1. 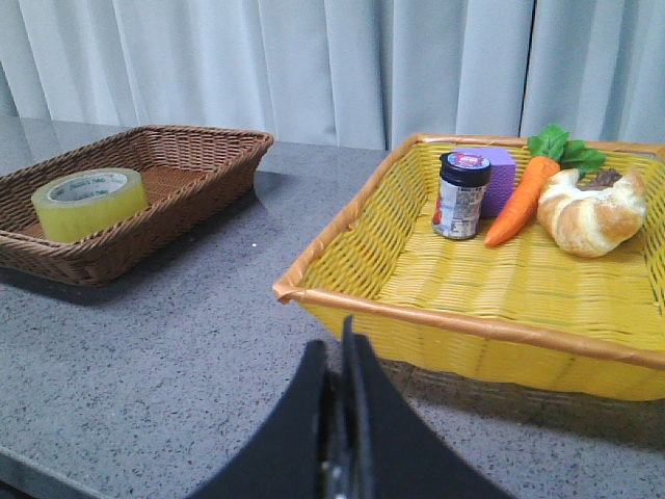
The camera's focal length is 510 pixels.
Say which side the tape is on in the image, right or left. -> Left
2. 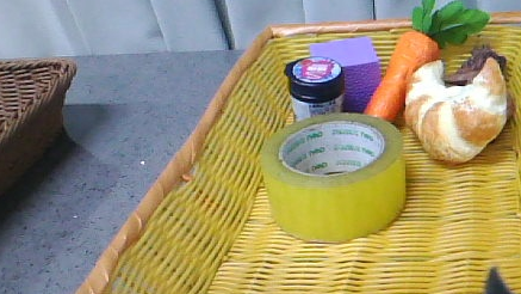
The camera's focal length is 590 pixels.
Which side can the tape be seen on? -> Right
